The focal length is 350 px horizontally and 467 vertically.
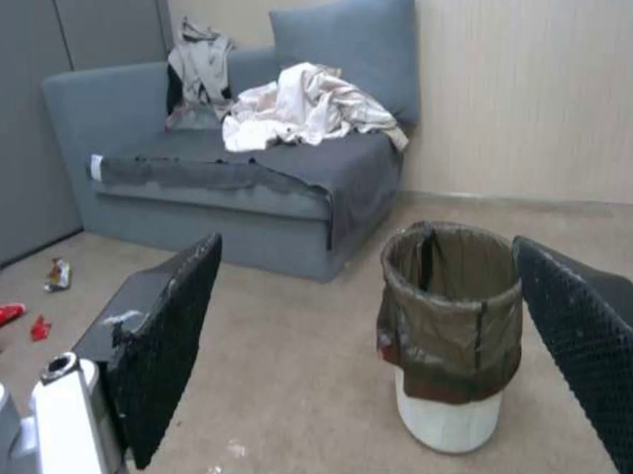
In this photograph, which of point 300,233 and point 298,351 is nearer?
point 298,351

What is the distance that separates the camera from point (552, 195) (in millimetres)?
1435

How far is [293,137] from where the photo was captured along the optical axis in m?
1.305

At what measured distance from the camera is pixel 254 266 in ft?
4.144

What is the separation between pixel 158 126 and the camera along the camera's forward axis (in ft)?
6.340

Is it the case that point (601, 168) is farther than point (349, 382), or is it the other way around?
point (601, 168)

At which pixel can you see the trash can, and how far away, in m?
(450,336), 0.528 m

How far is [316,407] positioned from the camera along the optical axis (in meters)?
0.734

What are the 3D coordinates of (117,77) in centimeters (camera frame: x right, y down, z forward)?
(-95.9, -57.7, 174.2)

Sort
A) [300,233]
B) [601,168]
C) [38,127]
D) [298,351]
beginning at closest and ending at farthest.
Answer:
[298,351], [300,233], [601,168], [38,127]

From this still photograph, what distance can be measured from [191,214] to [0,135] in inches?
35.73

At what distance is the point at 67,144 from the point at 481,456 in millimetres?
1857

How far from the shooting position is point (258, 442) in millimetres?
681

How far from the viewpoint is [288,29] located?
5.180 ft

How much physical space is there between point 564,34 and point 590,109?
0.234 metres

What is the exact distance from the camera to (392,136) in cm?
139.2

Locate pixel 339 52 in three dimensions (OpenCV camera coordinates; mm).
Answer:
(101, -582, 1498)

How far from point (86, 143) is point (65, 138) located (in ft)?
0.288
